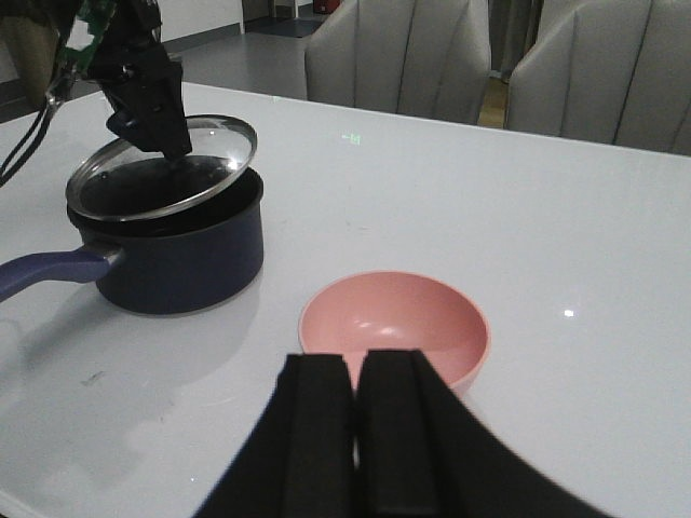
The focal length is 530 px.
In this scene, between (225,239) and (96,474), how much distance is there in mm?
193

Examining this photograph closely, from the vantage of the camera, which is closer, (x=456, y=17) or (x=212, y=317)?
(x=212, y=317)

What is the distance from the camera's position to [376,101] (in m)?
1.433

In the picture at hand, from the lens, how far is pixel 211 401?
1.279 feet

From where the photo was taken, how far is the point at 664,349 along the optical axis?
17.29 inches

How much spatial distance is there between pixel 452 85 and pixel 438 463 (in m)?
1.298

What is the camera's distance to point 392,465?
3.06 inches

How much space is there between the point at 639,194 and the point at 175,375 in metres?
0.592

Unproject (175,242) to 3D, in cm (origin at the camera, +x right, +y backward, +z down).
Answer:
(-13.3, -42.5, -0.3)

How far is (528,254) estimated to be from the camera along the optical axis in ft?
1.835

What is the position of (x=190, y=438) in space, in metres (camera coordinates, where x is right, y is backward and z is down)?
(-0.103, -0.363, 0.130)

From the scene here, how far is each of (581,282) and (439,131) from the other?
16.68 inches

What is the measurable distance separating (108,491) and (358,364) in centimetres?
18.4

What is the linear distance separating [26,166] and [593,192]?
763 mm

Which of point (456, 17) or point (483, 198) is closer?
point (483, 198)

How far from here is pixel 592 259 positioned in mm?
551

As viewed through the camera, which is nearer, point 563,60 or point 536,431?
point 536,431

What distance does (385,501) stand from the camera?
0.072m

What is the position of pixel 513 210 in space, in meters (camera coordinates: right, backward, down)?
(0.205, -0.640, -0.043)

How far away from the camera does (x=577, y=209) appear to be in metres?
0.642

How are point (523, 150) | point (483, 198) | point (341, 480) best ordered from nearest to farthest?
1. point (341, 480)
2. point (483, 198)
3. point (523, 150)

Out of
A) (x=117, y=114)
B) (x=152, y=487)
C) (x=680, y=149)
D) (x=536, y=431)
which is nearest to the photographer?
(x=152, y=487)

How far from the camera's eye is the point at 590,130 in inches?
47.55
